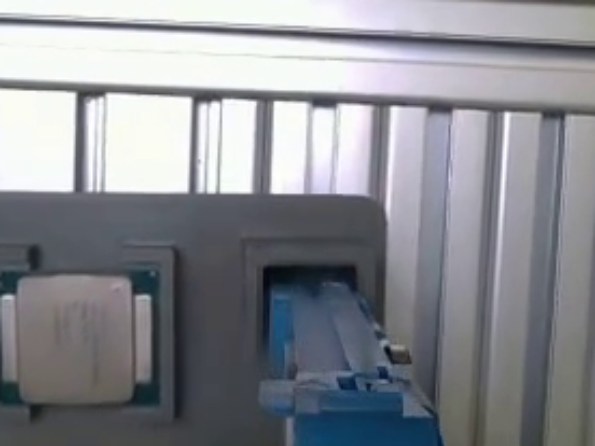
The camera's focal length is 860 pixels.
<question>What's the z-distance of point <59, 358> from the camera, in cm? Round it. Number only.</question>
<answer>27</answer>
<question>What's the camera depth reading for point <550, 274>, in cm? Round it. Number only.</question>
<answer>31</answer>
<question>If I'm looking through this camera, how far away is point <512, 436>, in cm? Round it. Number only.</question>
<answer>30</answer>
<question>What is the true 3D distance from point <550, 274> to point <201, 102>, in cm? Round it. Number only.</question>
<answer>14</answer>
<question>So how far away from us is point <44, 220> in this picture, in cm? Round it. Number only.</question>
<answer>28</answer>
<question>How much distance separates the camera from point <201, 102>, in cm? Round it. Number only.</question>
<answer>29</answer>
